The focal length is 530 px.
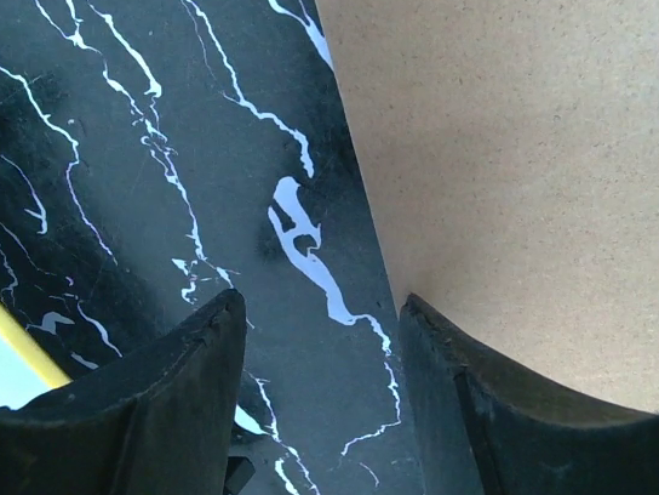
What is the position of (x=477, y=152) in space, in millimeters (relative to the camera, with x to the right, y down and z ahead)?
(35, -22, 123)

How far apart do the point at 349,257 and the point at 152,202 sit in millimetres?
60

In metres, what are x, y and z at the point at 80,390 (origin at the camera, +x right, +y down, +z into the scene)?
(-0.038, 0.021, 0.079)

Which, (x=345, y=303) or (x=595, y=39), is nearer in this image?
(x=595, y=39)

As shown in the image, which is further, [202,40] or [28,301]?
[28,301]

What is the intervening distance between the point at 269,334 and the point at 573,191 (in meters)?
0.10

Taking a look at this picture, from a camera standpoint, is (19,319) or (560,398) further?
(19,319)

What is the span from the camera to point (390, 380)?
173 millimetres

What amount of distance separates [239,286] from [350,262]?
0.124ft

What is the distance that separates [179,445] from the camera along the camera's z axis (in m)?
0.08

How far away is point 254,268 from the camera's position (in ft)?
0.52

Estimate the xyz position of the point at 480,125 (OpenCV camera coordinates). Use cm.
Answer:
(3.4, -2.8, 11.9)

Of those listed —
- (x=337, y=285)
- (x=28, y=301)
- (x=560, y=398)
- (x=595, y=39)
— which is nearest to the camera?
(x=560, y=398)

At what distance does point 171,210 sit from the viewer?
152mm

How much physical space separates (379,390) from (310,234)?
6.4 centimetres

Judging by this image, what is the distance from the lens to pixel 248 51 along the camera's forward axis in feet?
0.40

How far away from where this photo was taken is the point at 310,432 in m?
0.20

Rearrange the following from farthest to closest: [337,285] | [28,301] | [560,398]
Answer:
[28,301]
[337,285]
[560,398]

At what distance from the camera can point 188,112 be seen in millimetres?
133

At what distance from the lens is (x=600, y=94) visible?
0.360 feet

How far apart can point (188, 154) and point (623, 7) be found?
0.10m

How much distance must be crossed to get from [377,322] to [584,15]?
0.317 feet

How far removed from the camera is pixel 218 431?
0.11m
